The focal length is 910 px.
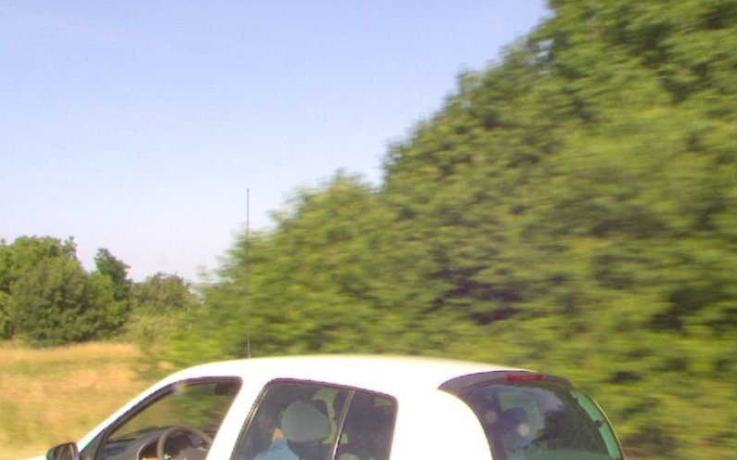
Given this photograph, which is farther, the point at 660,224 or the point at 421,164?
the point at 421,164

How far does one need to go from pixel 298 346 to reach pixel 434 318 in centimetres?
327

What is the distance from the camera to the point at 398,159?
74.9 ft

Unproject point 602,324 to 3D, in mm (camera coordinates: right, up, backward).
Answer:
(3093, -1181, -11715)

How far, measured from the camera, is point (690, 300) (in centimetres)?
1195

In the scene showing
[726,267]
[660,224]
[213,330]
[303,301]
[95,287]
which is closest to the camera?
[726,267]

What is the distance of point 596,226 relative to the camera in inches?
496

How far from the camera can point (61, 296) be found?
6249cm

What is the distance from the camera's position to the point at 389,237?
663 inches

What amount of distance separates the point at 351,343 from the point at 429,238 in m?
2.83

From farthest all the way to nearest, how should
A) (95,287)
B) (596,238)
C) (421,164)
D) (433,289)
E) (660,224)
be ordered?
(95,287) → (421,164) → (433,289) → (596,238) → (660,224)

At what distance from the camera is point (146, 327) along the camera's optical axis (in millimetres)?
63459

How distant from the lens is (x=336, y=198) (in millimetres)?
19449

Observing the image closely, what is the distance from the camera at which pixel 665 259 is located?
12458 mm

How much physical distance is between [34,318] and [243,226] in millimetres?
49871

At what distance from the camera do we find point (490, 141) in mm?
17926

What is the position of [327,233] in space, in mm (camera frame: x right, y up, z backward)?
(-704, -77, -16375)

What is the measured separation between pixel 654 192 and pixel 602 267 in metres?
1.20

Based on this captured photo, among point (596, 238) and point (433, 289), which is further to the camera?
point (433, 289)

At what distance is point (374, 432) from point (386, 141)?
19.2 metres

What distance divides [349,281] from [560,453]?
13.6m

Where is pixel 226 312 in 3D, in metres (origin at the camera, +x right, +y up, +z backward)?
(-2.67, -1.51, -17.56)

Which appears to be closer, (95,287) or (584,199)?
(584,199)
